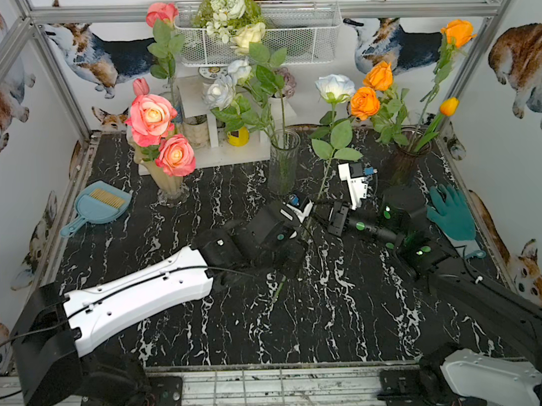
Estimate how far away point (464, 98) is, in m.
1.14
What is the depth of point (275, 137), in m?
0.96
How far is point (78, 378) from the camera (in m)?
0.43
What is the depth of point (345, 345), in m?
0.82
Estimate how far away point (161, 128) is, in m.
0.62
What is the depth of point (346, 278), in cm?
91.4
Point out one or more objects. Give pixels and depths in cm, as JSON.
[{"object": "orange tulip", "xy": [449, 106], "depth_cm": 85.7}, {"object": "teal dustpan with brush", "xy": [99, 202], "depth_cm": 104.6}, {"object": "woven small jar", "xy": [196, 128], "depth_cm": 113.6}, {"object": "purple glass vase", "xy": [405, 156], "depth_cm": 91.8}, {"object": "yellow fluted vase", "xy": [172, 193], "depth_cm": 104.0}, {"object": "teal rubber glove", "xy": [449, 201], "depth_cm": 103.7}]
